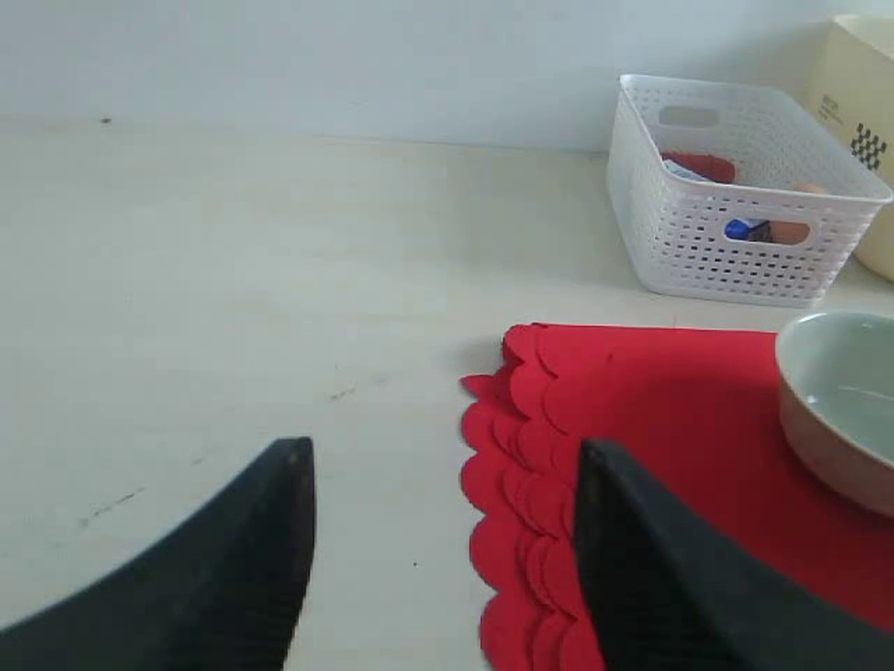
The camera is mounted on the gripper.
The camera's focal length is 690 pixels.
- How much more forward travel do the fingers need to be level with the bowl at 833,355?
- 24.7 centimeters
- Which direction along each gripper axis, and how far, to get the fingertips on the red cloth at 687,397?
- Right 13.5 centimeters, down 11.4 centimeters, forward 24.6 centimeters
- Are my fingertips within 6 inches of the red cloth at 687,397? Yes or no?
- No
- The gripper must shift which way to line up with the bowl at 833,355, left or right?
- Right
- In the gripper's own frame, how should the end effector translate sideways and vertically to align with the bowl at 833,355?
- Right 21.2 centimeters, down 8.8 centimeters
